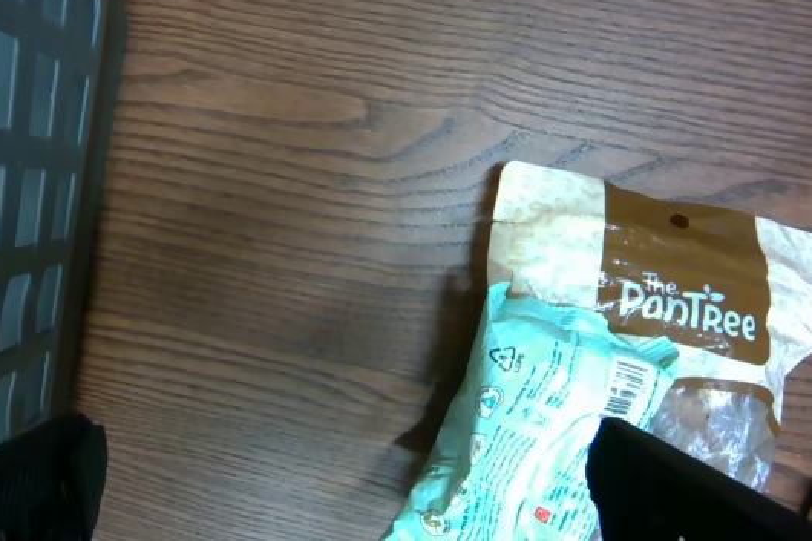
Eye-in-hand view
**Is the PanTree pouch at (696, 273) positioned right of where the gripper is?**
yes

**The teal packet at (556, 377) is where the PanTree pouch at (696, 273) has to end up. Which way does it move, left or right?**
left

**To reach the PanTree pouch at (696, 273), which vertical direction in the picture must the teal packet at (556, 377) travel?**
up

